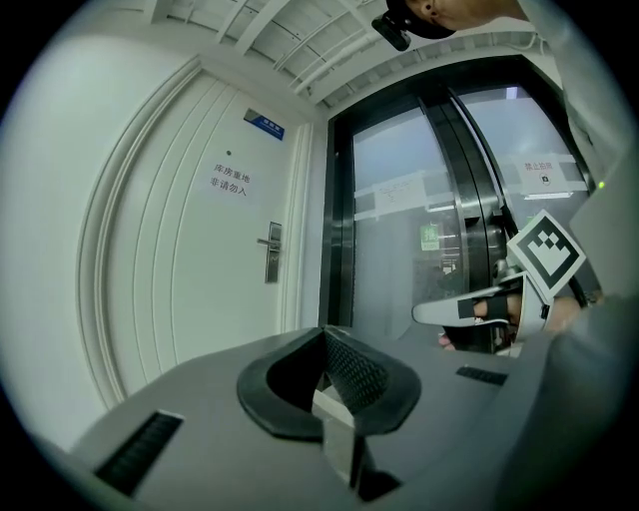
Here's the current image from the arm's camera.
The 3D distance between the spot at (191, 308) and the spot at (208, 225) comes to 37 centimetres.
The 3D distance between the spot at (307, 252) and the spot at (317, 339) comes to 85 centimetres.
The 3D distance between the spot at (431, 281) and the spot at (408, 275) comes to 13 centimetres.
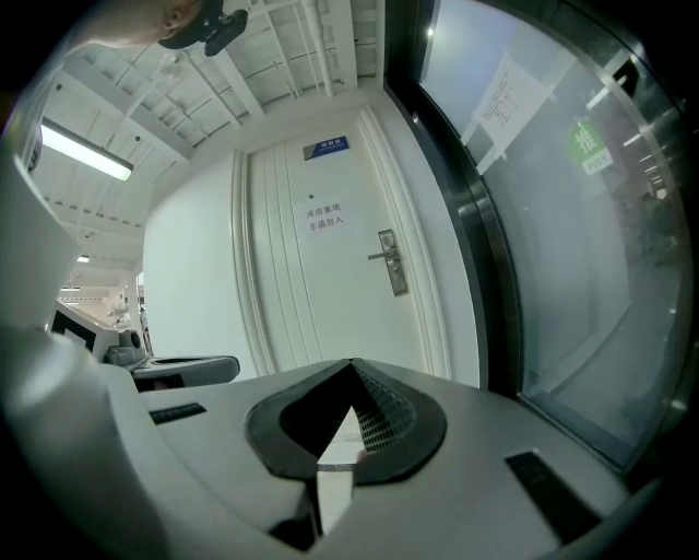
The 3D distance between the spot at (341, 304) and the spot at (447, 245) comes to 61 centimetres.
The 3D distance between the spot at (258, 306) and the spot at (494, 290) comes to 122 centimetres.
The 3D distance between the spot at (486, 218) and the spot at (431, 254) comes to 33 centimetres.
